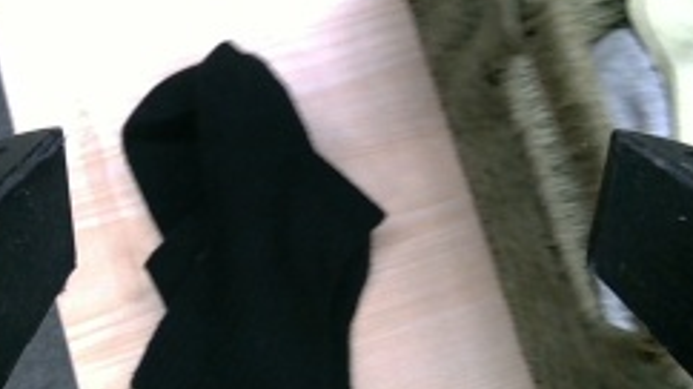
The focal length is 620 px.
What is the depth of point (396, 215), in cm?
25.3
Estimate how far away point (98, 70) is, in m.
0.267
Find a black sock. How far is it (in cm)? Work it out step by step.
Position in the image: (247, 276)
Edge pixels: (147, 269), (361, 286)
Size in the image = sqrt((361 - 147)**2 + (286 - 269)**2) = 215 px
Real size ~ 8.6 cm
Distance = focal length * real size / size in the image = 620 * 8.6 / 215 = 24.8 cm
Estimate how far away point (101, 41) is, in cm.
26.9
